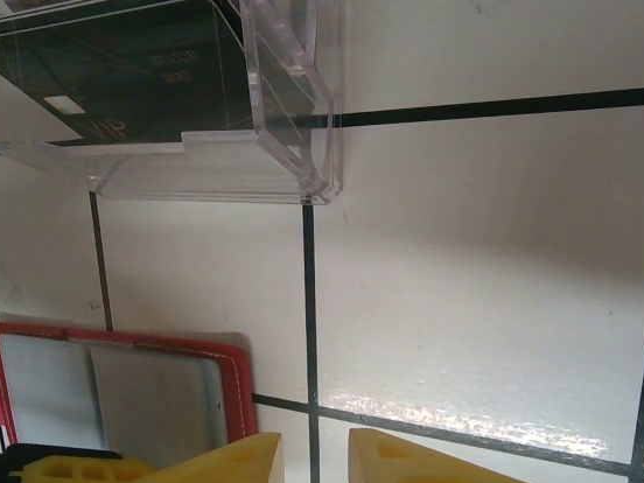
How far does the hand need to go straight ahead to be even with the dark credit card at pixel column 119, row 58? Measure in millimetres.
65 mm.
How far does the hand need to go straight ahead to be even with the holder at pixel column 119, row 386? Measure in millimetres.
90 mm.
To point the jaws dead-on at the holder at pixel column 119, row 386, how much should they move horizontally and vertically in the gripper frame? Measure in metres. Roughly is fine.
0.08 m left, 0.06 m down.
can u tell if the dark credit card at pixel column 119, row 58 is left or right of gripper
Left.
